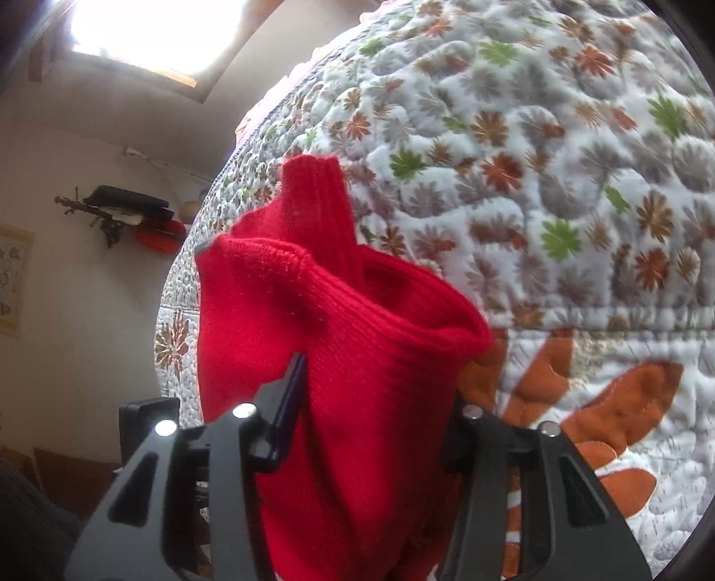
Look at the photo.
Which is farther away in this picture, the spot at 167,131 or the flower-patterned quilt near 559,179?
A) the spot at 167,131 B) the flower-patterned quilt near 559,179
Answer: A
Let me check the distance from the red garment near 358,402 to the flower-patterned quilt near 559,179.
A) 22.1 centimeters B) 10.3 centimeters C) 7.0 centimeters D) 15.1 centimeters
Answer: B
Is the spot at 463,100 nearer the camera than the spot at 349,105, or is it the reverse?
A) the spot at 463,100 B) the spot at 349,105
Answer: A
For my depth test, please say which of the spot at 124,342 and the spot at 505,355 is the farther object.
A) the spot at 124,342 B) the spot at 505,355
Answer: A
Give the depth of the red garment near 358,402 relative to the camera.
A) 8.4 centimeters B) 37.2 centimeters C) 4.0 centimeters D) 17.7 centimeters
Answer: A
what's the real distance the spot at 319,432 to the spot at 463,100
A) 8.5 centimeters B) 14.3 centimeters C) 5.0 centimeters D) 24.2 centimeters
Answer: B
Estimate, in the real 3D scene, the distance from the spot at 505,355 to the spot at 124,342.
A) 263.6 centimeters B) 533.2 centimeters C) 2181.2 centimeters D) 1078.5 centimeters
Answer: A
